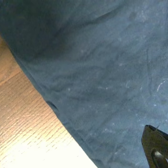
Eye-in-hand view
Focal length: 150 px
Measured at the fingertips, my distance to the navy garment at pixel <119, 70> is 15 cm.
